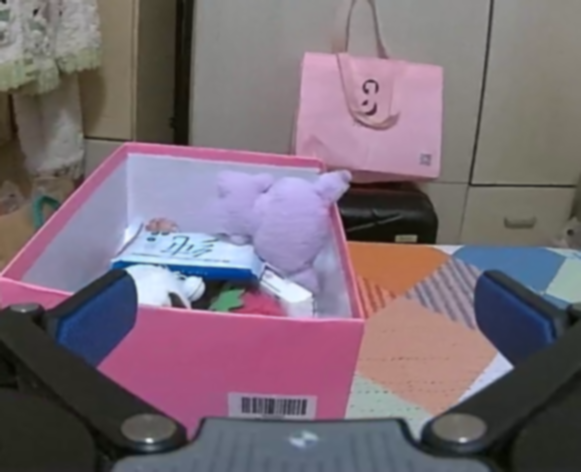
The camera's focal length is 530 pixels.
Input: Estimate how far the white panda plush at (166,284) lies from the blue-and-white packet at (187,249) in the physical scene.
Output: Approximately 0.08 m.
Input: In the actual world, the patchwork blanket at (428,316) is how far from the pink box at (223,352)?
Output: Roughly 0.26 m in a straight line.
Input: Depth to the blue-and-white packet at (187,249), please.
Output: Estimated at 0.44 m.
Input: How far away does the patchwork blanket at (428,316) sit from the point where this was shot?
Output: The depth is 0.48 m.
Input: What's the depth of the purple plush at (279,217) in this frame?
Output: 0.42 m.
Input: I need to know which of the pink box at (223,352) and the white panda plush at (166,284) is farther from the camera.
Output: The white panda plush is further away.
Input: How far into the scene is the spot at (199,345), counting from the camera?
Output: Somewhere near 0.27 m.
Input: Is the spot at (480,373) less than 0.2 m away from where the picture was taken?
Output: no
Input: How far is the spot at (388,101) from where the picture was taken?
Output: Roughly 1.10 m.
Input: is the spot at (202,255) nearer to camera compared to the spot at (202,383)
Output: no
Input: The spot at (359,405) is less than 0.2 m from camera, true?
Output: no
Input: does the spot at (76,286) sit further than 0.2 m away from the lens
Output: yes
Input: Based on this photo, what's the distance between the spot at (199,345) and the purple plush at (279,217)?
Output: Approximately 0.17 m.
